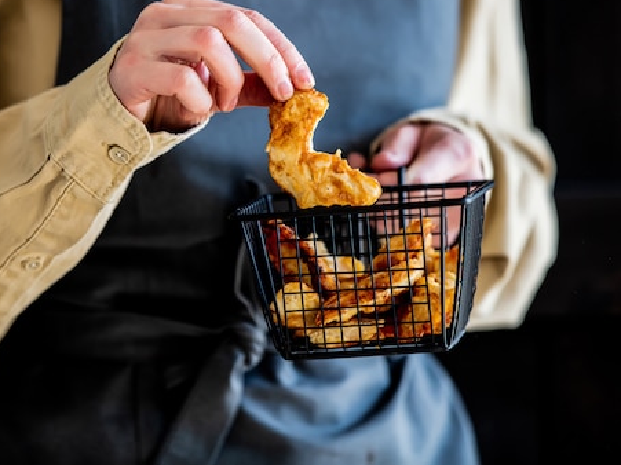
- What's the distance to the wire mesh basket at (368,268) from the camera position? Use centimeters.
- 85.8 cm
- is point (190,50) behind point (212,285) depth-wise
- no
- Is point (58,179) nearer the camera than point (50,65) is?
- yes
- How far apart, point to point, are point (50,65) and point (190,50)? Use centimeters.
- 24.8 cm
- what's the real distance point (212,285) to the wire mesh basket at (368,268)
Use centimeters.
- 19.7 cm
